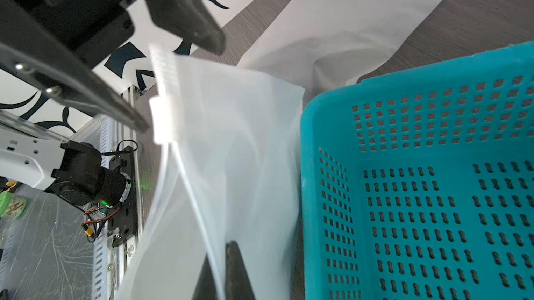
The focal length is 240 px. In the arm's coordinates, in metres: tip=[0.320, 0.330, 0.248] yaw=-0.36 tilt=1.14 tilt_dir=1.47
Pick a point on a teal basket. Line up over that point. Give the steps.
Teal basket: pixel (441, 161)
Going straight down, the gripper lands at: (311, 273)
Error right in the image ≈ 0.136 m
Error up in the image ≈ 0.099 m
Image right, in the arm's axes = (cos(yaw), sin(yaw)) = (cos(-0.36), sin(-0.36)) = (0.936, -0.352)
Image up, in the arm's axes = (-sin(yaw), cos(yaw)) = (0.352, 0.936)
Move = error right · image right + error up · image up = 0.136 · (0.936, -0.352) + 0.099 · (0.352, 0.936) = (0.162, 0.045) m
New position = tip + move = (0.320, 0.330) + (0.162, 0.045) = (0.482, 0.375) m
Length of the move = √(0.162² + 0.045²) = 0.168 m
Lined up before the move (within 0.02 m)? 0.168 ≥ 0.02, so no
